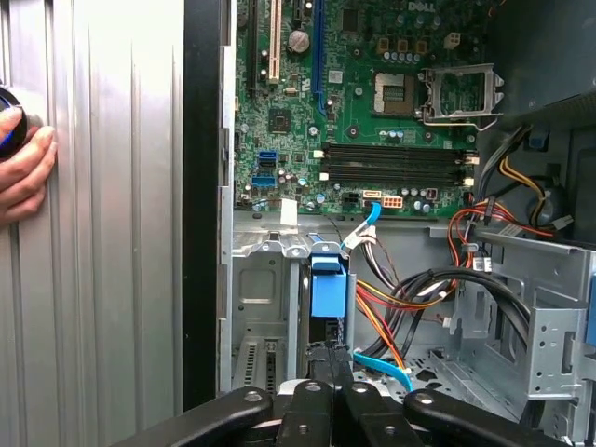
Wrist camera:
how far apart point (212,42) and the grey metal disk at (329,289)
[a] 1.6in [b] 6.0in [c] 3.9in [d] 2.5in
b

What's the z-distance of the grey metal disk at (329,289) from the camera?
[a] 16.2in [b] 8.9in
b

Please tell me the depth of point (212,42) as seen from the camera.
[a] 3.6in [b] 0.8in [c] 7.6in [d] 1.7in
c

